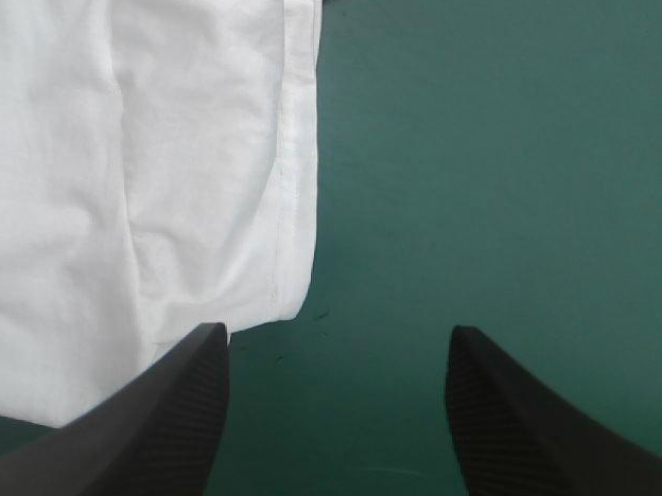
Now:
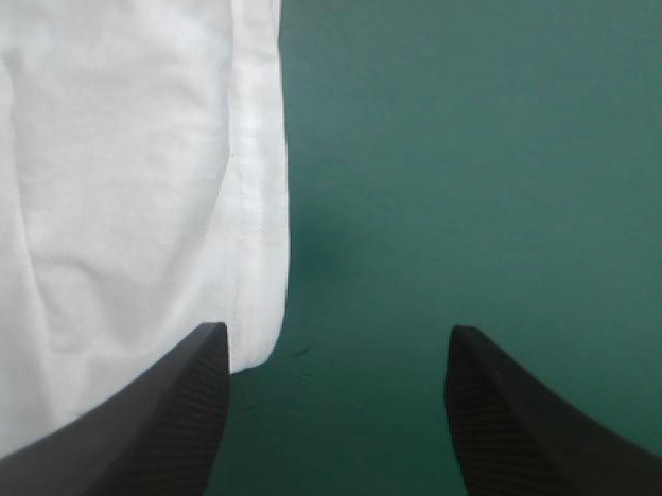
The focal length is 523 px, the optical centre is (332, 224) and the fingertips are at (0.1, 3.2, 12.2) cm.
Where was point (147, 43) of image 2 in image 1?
[225, 69]
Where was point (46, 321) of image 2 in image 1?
[138, 274]
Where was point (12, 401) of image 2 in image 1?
[106, 336]
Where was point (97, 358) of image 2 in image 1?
[173, 303]
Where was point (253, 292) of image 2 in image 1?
[287, 262]
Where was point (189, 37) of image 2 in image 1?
[254, 65]
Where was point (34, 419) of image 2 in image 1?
[126, 348]
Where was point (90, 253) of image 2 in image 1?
[173, 224]
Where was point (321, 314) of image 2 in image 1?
[339, 283]
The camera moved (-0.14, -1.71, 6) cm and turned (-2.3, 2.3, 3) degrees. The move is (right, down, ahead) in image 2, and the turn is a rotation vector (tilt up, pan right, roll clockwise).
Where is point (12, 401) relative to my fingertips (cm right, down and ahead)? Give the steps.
Same point in image 1: (106, 336)
Lens distortion: small
Without the rotation = (106, 336) rotated by (2.3, -2.3, -3) degrees = (88, 328)
Shift in x = 88 - 12 = 76 px
Pixels from centre = 88 - 332 = -244 px
Depth = (focal length * move right - pixels from centre * move ahead) / shift = (523 * (-0.14) - (-244) * 6) / 76 = (-73.22 - (-1464)) / 76 = 1390.78 / 76 = 18.3 cm
Right of the camera = (x - centre x) * depth / focal length = (12 - 332) * 18.3 / 523 = -11.2 cm
Down from the camera = (y - centre y) * depth / focal length = (401 - 224) * 18.3 / 523 = 6.2 cm
From the fingertips = (right, down, depth) - fingertips = (-11.2, 6.2, 18.3) - (0.1, 3.2, 12.2) = (-11.3, 3.0, 6.1) cm
Would closing now pinch that exact spot? no
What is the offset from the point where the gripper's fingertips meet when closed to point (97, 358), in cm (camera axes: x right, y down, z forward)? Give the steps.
Same point in image 1: (173, 303)
Lens distortion: small
Without the rotation = (173, 303) rotated by (2.3, -2.3, -3) degrees = (155, 291)
Shift in y = 291 - 358 = -67 px
Pixels from centre = 291 - 224 = 67 px
Depth = (focal length * move down - pixels from centre * move ahead) / shift = (523 * (-1.71) - 67 * 6) / (-67) = (-894.33 - 402) / (-67) = -1296.33 / (-67) = 19.3 cm
Right of the camera = (x - centre x) * depth / focal length = (97 - 332) * 19.3 / 523 = -8.7 cm
Down from the camera = (y - centre y) * depth / focal length = (358 - 224) * 19.3 / 523 = 4.9 cm
From the fingertips = (right, down, depth) - fingertips = (-8.7, 4.9, 19.3) - (0.1, 3.2, 12.2) = (-8.8, 1.7, 7.1) cm
Would closing now pinch that exact spot? no
